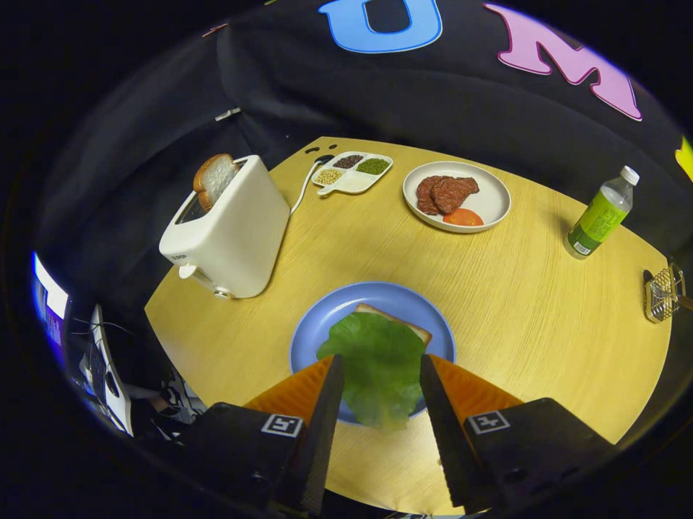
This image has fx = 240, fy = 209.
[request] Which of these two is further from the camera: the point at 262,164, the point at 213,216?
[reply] The point at 262,164
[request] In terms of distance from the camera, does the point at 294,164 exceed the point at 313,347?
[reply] Yes
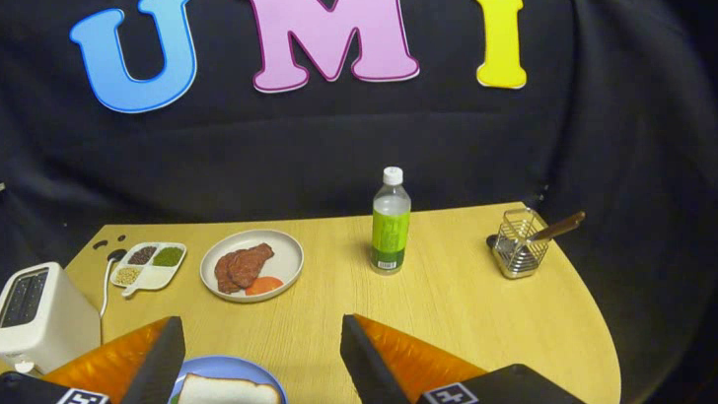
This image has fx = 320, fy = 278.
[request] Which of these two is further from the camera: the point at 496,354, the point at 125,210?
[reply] The point at 125,210
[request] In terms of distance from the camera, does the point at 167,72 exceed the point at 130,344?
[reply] Yes
